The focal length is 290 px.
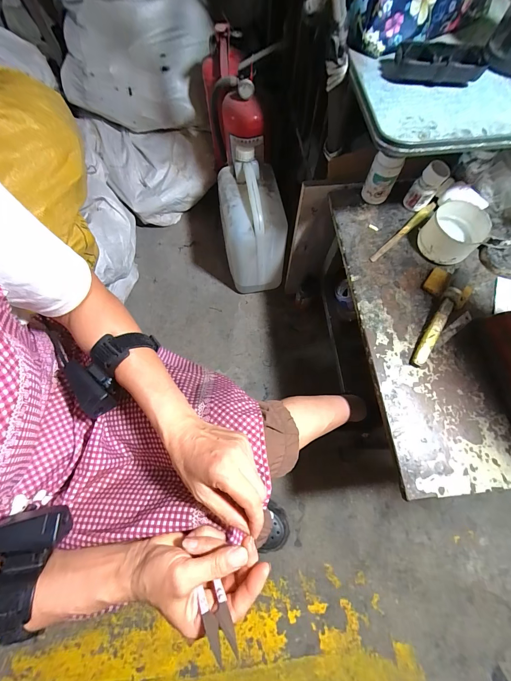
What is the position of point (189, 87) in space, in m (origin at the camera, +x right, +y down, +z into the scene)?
(-0.194, -0.743, 0.858)

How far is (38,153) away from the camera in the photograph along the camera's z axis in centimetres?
52.1

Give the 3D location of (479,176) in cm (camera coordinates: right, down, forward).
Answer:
(40.0, -29.2, 52.2)

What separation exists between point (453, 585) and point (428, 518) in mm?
135

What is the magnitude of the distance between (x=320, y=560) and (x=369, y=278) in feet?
2.180

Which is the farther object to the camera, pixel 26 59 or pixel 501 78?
pixel 26 59

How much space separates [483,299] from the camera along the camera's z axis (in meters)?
0.506

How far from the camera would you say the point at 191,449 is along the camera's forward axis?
28.5 centimetres

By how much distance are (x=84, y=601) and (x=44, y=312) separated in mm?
275

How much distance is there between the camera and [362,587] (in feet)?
2.233

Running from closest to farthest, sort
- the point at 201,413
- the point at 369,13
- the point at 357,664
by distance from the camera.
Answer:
the point at 201,413, the point at 369,13, the point at 357,664

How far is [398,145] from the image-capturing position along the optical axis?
36.7 centimetres

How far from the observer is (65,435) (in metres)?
0.354

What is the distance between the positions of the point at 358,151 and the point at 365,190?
0.066 m

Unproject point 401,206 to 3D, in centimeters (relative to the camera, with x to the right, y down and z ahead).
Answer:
(28.0, -25.8, 56.2)

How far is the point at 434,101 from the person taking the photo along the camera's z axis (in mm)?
388

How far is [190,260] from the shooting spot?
39.19 inches

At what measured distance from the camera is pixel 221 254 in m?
1.022

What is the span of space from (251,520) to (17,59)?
3.689 feet

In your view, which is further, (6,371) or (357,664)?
(357,664)

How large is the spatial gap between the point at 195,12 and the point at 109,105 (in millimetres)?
327

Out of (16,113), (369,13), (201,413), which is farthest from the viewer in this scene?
(16,113)
